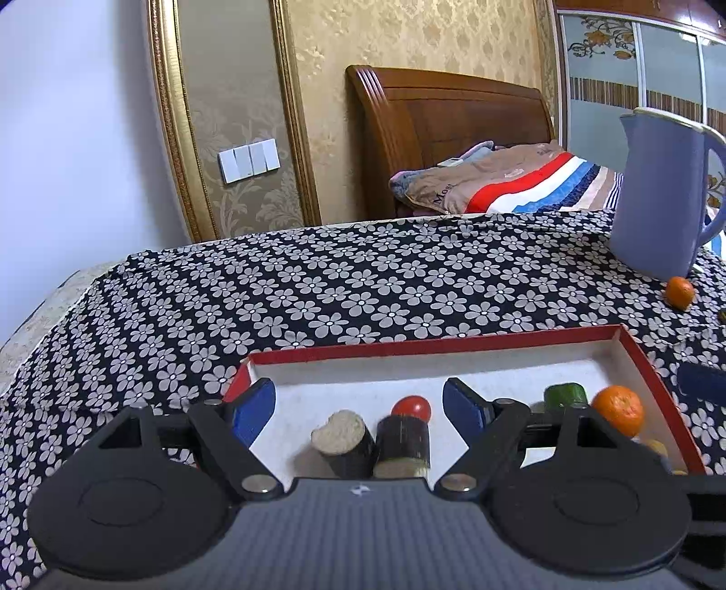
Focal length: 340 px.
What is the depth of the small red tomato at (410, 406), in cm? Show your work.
Real size: about 2.4 cm
Endpoints: (396, 403), (431, 411)
Size in pixels = sqrt((431 - 396)^2 + (411 - 403)^2) = 36 px
Depth = focal length * real size / size in pixels = 340 * 2.4 / 36 = 22.7 cm
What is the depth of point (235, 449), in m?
0.072
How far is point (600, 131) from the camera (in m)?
2.375
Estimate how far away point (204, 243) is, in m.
0.586
